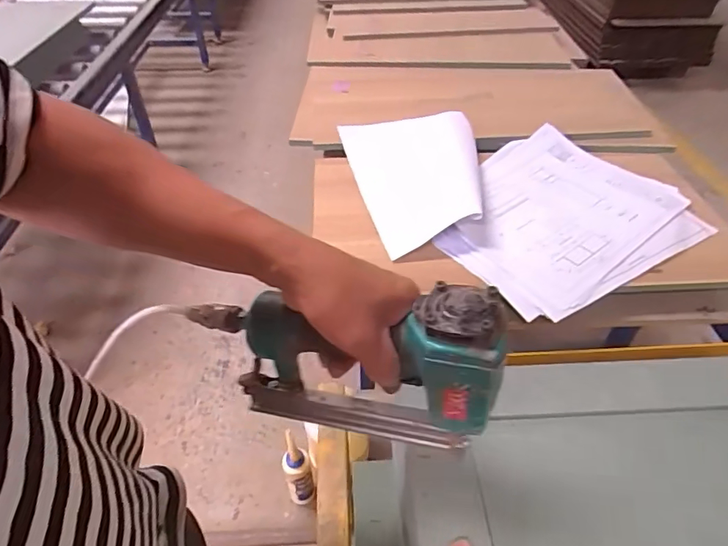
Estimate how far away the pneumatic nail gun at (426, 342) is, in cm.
39.6
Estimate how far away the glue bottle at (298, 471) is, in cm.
111.0
